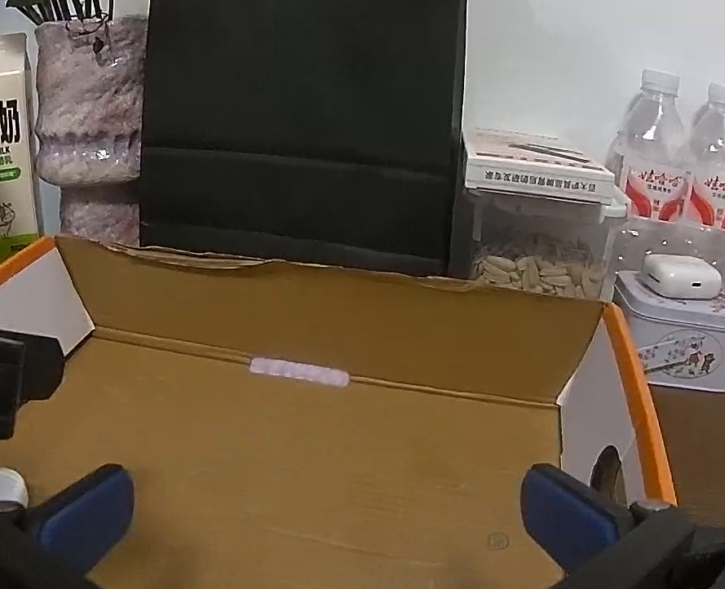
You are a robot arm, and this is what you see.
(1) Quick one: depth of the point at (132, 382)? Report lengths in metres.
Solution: 0.328
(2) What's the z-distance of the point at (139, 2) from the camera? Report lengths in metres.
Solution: 0.534
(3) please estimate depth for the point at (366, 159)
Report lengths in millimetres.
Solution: 431
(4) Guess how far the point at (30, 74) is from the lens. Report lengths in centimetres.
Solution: 45.2
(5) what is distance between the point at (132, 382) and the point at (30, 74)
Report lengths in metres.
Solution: 0.317
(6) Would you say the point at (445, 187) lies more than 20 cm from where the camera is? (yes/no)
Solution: Yes
